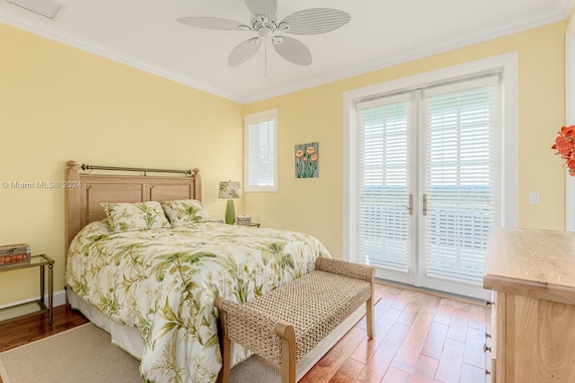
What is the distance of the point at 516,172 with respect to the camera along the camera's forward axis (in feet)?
8.92

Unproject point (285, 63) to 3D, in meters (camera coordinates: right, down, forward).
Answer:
(-0.03, -1.60, 3.46)

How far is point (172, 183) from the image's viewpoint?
366cm

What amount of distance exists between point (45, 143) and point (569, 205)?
4.78m

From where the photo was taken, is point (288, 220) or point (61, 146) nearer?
point (61, 146)

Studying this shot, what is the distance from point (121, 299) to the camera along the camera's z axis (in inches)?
72.7

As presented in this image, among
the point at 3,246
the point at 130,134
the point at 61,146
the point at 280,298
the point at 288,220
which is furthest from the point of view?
the point at 288,220

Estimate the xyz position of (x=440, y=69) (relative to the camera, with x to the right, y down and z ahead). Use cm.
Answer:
(165, -132, 309)

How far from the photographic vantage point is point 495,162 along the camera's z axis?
286 centimetres

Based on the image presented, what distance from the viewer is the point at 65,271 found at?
2.74 m

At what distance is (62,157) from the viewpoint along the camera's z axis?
277 centimetres

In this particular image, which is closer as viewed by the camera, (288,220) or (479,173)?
(479,173)

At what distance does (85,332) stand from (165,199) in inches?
66.9

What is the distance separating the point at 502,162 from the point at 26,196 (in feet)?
15.0

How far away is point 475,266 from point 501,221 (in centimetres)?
52

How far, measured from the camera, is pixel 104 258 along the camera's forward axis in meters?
2.12

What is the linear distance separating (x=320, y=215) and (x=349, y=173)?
0.73 m

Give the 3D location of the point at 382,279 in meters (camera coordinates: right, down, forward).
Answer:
(1.16, 1.10, 3.56)

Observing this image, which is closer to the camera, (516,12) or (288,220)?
(516,12)

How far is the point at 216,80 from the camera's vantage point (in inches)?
157

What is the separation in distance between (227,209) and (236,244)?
2.11 meters

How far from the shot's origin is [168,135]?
3.69 metres

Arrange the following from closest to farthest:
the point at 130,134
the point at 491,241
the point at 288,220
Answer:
1. the point at 491,241
2. the point at 130,134
3. the point at 288,220
